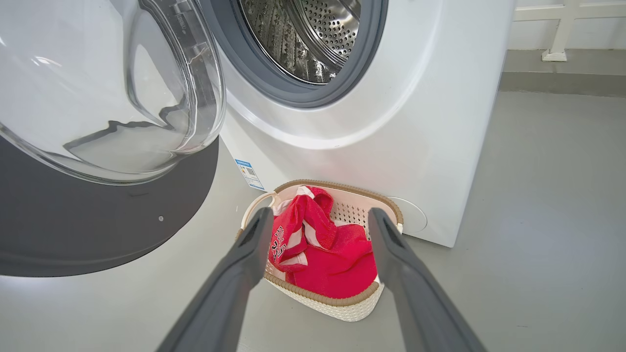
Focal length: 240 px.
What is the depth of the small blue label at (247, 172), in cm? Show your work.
Physical span ≈ 10.6 cm
Endpoints: (241, 160), (257, 189)
Apparent span = √((257 − 241)² + (189 − 160)²) = 33 px
Distance from the camera = focal length × physical span ÷ apparent span = 240 × 10.6 ÷ 33 = 77.1 cm
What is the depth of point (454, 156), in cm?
34.1
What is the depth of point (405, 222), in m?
0.487
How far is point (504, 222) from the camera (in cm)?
50.5
